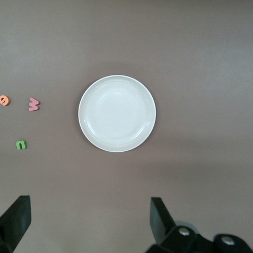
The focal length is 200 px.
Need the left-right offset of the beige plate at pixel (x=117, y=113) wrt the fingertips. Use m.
Right by 0.046 meters
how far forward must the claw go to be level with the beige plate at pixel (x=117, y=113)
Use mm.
385 millimeters
